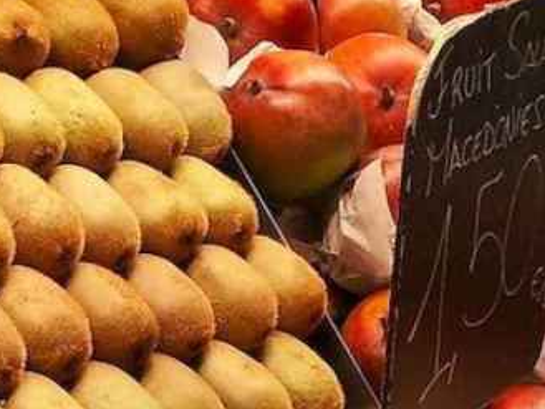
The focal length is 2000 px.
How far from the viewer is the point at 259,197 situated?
2.47m

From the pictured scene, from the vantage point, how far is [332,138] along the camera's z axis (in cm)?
247

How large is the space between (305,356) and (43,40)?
0.48 meters

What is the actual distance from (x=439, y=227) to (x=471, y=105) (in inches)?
4.6

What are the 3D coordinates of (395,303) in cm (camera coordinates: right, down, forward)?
(10, 8, 167)

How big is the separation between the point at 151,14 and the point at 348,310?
47 cm

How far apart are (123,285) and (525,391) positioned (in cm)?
61

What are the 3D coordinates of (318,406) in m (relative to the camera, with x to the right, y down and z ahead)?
(0.05, 0.23, 2.31)

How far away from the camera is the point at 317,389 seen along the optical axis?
7.55ft

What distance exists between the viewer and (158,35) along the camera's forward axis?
2398 millimetres

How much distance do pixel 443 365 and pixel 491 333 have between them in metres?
0.13

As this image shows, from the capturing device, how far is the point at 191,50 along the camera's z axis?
2546 mm

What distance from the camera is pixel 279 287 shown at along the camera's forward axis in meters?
2.35

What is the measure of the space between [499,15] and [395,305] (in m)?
0.31

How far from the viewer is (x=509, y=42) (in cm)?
186

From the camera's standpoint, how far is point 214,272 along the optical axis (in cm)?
225

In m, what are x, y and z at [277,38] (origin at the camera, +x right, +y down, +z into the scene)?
(0.01, -0.22, 2.65)

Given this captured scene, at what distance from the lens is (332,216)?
8.33 ft
